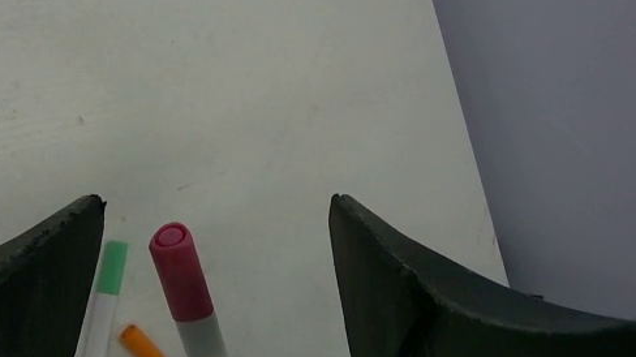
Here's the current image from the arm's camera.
From the wrist camera, does the magenta cap @ x=177, y=266 show up left or right of the gripper?
A. left B. right
-> A
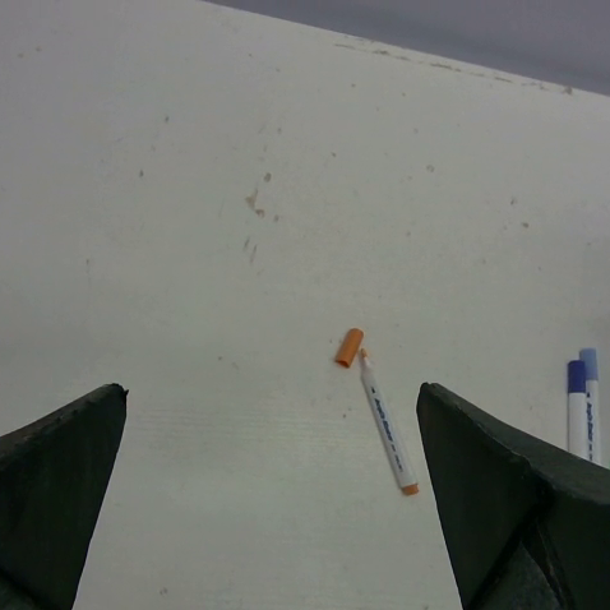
From the wrist camera, does the dark blue cap @ x=576, y=370 show up left or right of the gripper?
A. left B. right
-> B
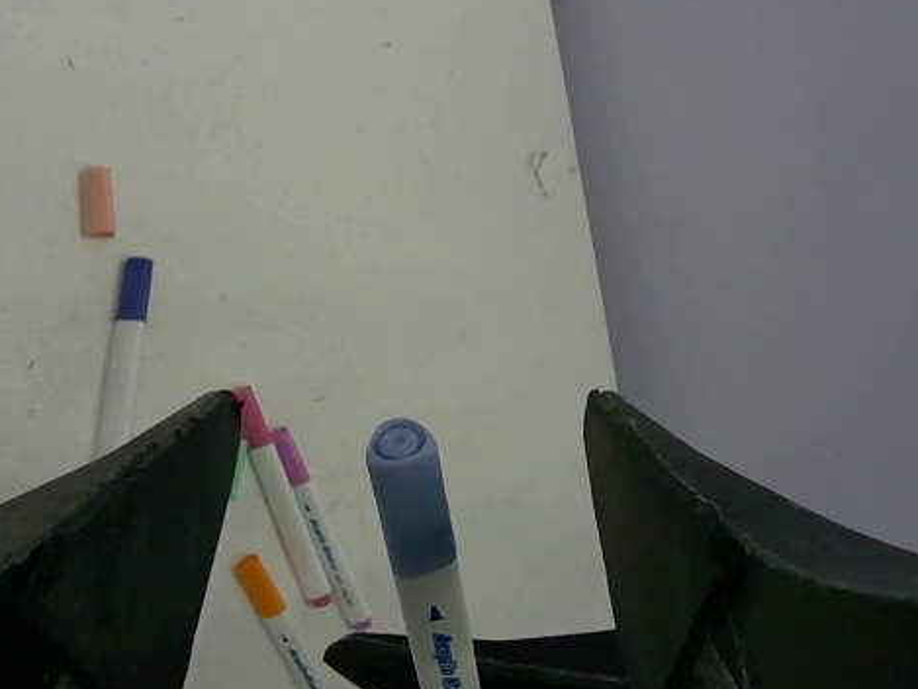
From the wrist camera, does the orange cap @ x=251, y=576 show up left or right of the gripper?
A. right B. left
-> B
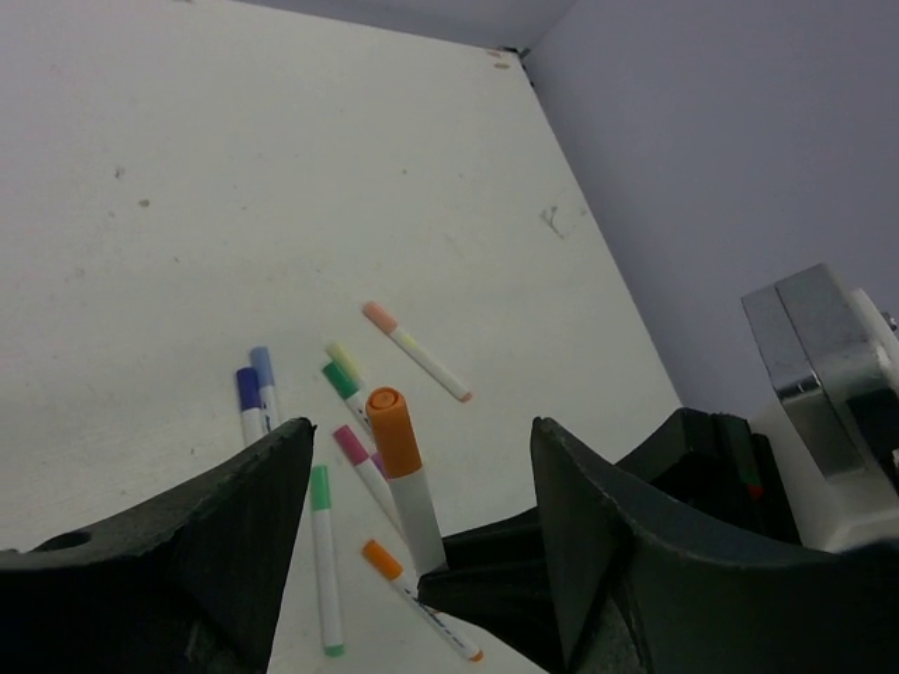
From the wrist camera, does the orange cap @ x=388, y=413 show up left or right of the gripper?
A. left B. right
-> A
